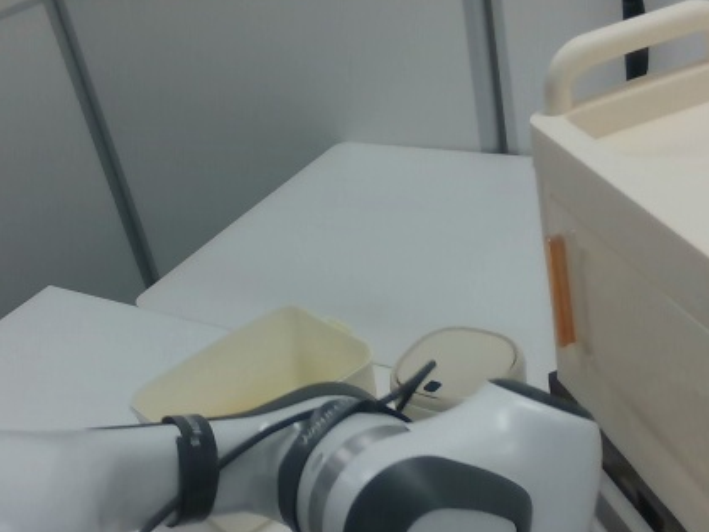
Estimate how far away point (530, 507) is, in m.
0.577
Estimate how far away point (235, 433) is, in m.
0.626
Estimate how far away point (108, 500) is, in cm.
52.7
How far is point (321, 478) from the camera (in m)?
0.581
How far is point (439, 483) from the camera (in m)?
0.545
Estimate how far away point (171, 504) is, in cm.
60.6
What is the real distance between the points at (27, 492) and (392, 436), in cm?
20.9
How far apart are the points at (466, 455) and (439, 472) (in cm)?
2.4
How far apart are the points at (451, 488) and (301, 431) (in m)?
0.115
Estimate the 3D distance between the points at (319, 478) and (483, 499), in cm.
9.3
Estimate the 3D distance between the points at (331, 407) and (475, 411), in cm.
9.2
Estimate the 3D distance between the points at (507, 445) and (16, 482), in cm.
26.9
